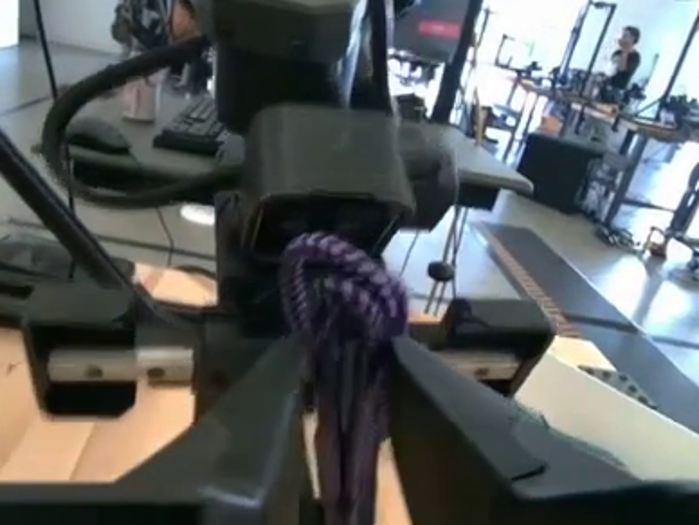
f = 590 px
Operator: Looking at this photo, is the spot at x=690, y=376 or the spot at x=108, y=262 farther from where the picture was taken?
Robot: the spot at x=690, y=376
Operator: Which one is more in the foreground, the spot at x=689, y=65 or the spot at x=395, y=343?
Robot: the spot at x=395, y=343
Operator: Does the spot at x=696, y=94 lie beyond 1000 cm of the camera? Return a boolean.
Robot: false
